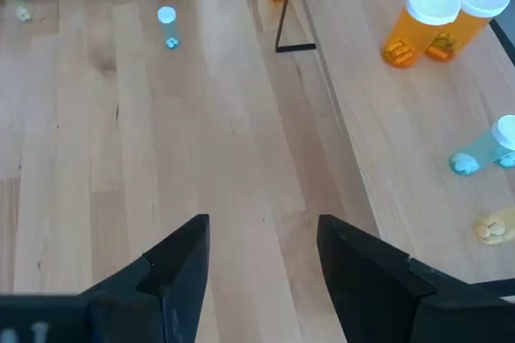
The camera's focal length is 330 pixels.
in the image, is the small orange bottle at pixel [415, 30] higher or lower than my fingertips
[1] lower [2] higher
2

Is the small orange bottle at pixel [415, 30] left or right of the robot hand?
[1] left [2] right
2

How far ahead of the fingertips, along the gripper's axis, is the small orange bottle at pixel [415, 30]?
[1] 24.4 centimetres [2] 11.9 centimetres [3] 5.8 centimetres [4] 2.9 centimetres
1

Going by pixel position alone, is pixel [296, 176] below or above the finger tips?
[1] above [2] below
1

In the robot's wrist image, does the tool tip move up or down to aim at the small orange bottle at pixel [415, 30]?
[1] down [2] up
2

